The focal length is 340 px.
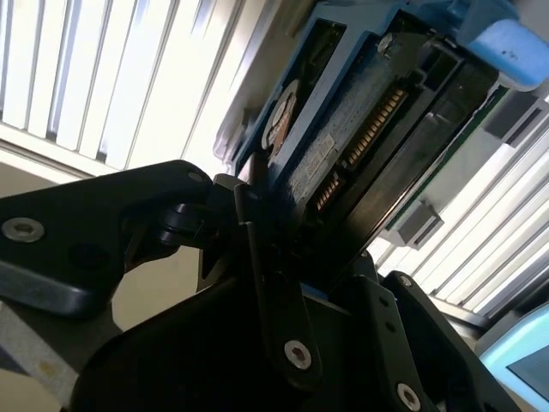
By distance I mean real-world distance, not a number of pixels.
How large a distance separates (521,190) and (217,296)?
32.1cm

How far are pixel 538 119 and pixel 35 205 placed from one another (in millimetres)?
295

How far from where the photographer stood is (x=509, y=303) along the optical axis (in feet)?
1.22

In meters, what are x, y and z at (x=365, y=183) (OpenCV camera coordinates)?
(0.028, -0.006, 0.103)

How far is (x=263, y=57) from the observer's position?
9.37 inches

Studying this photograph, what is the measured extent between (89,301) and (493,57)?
10.4 centimetres

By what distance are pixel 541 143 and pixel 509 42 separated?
0.846 feet

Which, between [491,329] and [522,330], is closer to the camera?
[522,330]

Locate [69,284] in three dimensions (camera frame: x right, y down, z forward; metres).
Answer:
(-0.037, 0.015, 0.062)

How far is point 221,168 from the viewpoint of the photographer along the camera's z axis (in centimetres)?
28.9

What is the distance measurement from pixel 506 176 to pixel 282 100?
0.762 ft

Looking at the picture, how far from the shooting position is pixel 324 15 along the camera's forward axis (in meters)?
0.16

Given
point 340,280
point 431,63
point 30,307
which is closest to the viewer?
point 30,307

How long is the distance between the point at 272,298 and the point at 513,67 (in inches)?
3.17

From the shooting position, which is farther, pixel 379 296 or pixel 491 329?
pixel 491 329

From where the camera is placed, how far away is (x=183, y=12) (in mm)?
229

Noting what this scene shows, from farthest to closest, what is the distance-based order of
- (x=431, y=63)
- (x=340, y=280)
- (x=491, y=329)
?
(x=491, y=329)
(x=340, y=280)
(x=431, y=63)

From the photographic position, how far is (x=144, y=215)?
9.2 cm

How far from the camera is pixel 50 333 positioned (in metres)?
0.06

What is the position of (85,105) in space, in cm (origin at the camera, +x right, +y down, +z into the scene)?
(-14.6, -7.7, 26.2)

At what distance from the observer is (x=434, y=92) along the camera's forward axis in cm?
9.0

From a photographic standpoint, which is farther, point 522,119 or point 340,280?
point 522,119

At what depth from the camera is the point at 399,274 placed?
0.12 metres
